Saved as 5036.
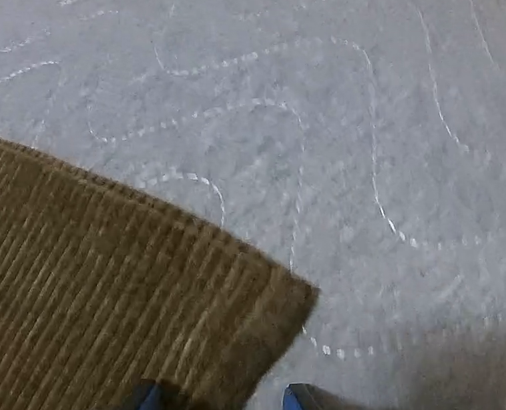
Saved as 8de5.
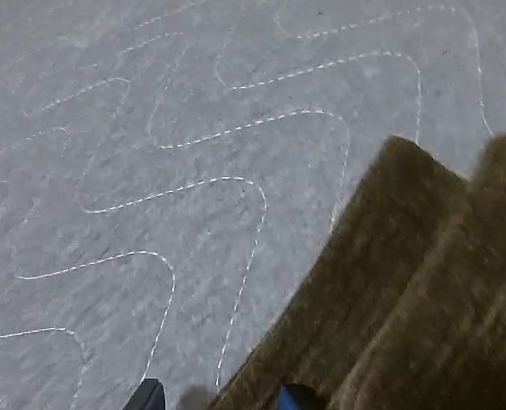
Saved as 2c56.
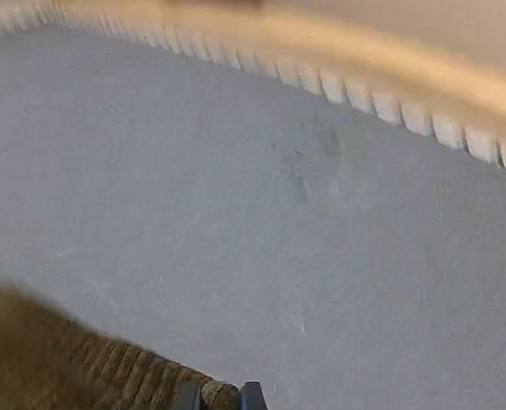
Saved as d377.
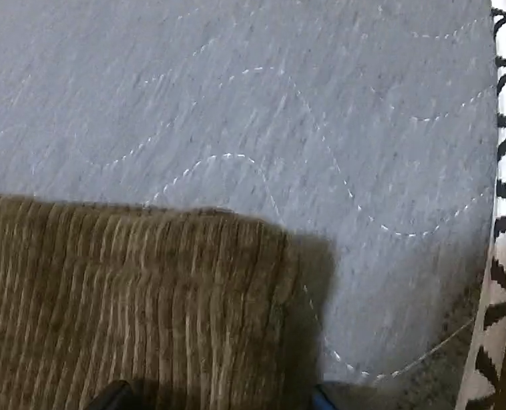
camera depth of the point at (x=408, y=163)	17.2 cm
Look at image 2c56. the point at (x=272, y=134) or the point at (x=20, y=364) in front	The point at (x=20, y=364)
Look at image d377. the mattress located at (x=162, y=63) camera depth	24.5 cm
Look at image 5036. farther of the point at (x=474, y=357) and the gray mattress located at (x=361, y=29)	The gray mattress located at (x=361, y=29)
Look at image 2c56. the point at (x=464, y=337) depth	21.8 cm
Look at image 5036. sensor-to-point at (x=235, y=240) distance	17.6 cm
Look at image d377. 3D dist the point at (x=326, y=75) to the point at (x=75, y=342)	14.2 cm
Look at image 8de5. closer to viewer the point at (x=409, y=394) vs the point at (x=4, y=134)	The point at (x=409, y=394)
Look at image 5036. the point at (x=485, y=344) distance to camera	14.8 cm
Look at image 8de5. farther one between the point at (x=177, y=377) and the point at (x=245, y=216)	The point at (x=245, y=216)
